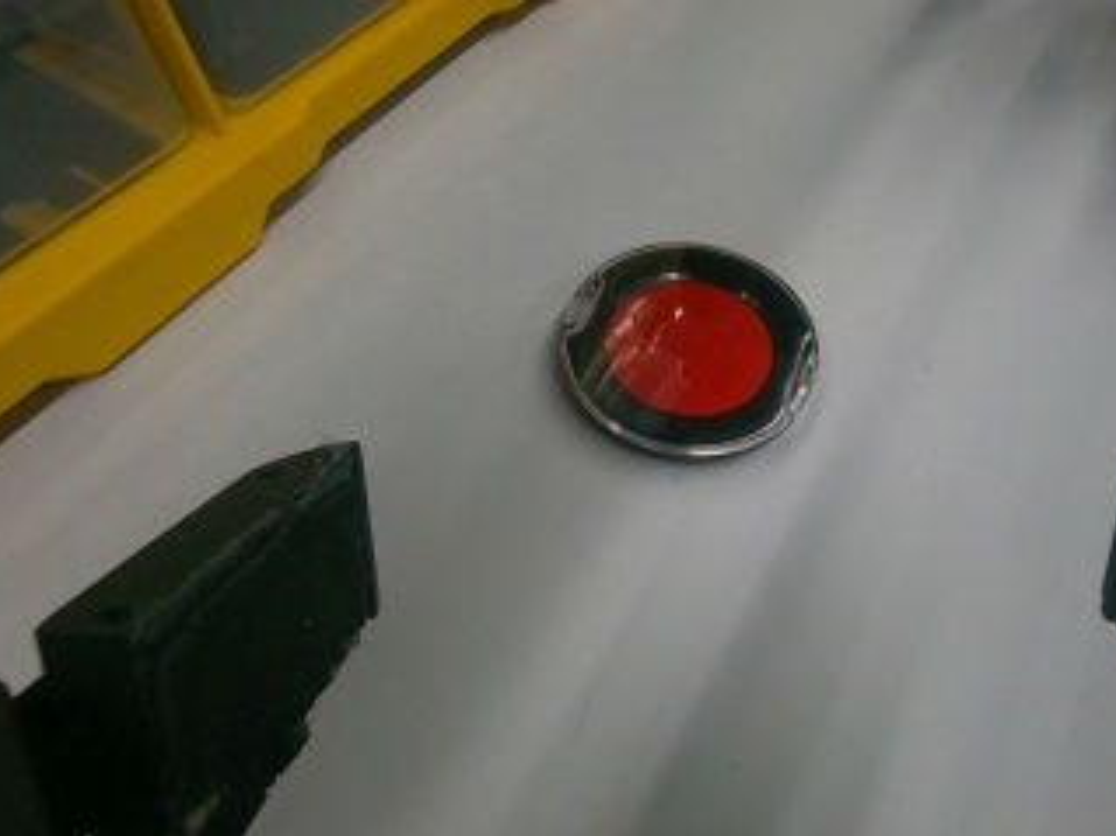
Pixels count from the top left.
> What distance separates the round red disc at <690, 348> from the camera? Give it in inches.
That's 7.4 inches.
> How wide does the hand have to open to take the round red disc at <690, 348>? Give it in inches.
Probably around 1.6 inches.
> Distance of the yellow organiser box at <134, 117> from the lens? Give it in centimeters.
That's 16.8 centimeters.
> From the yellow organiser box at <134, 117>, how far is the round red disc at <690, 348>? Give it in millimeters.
~136 millimeters
